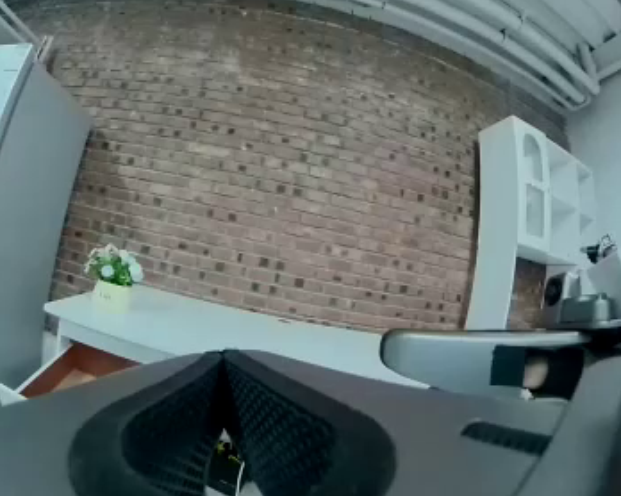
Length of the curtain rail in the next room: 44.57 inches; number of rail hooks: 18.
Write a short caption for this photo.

Robot gripper in a brick-walled room

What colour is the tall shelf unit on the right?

White

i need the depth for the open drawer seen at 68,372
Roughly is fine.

The camera is 55cm from the open drawer seen at 68,372.

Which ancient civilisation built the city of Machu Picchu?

The Inca built Machu Picchu in the fifteenth century.

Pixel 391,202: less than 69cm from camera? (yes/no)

no

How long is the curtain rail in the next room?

44.57 inches

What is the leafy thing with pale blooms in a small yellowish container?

A potted flower plant

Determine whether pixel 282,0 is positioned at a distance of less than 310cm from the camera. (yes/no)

yes

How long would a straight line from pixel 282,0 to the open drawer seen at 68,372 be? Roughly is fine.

roughly 207cm

